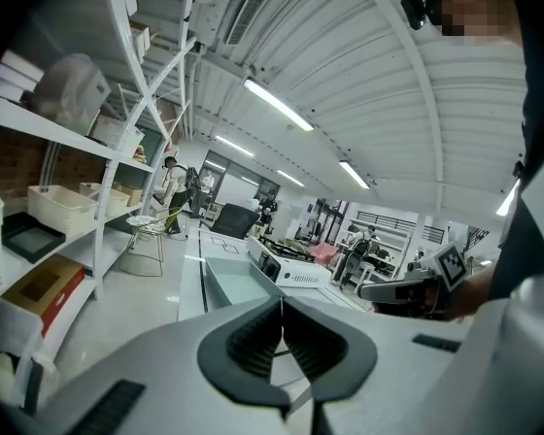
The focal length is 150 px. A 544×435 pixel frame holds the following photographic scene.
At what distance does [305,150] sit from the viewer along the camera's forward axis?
353.0 centimetres

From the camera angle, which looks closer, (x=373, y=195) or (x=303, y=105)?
(x=303, y=105)

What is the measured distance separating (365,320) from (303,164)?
15.595ft

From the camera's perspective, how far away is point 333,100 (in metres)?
1.732

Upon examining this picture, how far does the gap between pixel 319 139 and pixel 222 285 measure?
9.840 feet

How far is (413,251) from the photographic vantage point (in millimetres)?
2845

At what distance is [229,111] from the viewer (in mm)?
2888

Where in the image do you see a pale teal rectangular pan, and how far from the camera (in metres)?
[235, 282], 0.381 metres

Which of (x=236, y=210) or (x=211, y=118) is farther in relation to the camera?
(x=211, y=118)

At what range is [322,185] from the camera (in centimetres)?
463.5

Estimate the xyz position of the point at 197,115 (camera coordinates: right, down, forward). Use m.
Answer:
(-1.825, -2.520, 3.051)

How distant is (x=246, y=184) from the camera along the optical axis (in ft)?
14.688

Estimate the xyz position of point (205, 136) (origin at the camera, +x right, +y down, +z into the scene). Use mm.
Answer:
(-2134, -2612, 4251)

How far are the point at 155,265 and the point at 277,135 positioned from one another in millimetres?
3485

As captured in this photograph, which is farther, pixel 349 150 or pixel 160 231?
pixel 349 150

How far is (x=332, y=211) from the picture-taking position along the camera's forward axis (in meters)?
4.475

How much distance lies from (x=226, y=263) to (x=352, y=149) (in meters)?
3.255

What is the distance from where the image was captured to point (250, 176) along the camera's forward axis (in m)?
4.506
